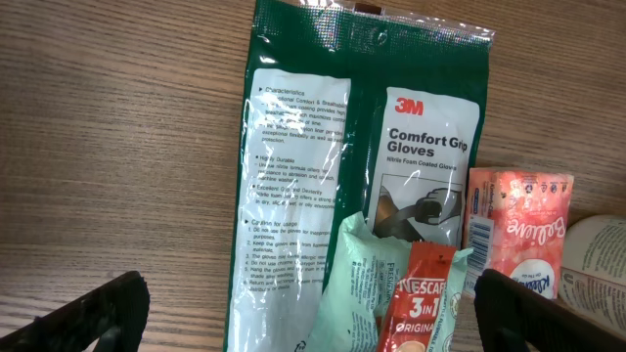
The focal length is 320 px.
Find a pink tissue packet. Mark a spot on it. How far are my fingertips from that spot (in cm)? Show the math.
Where the fingertips would meet: pixel (310, 289), depth ≈ 9.5 cm
Pink tissue packet: pixel (518, 199), depth ≈ 16.4 cm
Forward = object depth − fingertip depth = 16.4 − 9.5 = 6.9 cm
Right of the fingertips ≈ 10.8 cm
Down from the fingertips ≈ -2.2 cm
Straight-line distance = √(forward² + right² + down²) = √(6.9² + 10.8² + (-2.2)²) = 13.0 cm
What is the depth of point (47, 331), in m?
0.061
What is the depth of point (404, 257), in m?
0.137
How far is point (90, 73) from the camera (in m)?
0.162
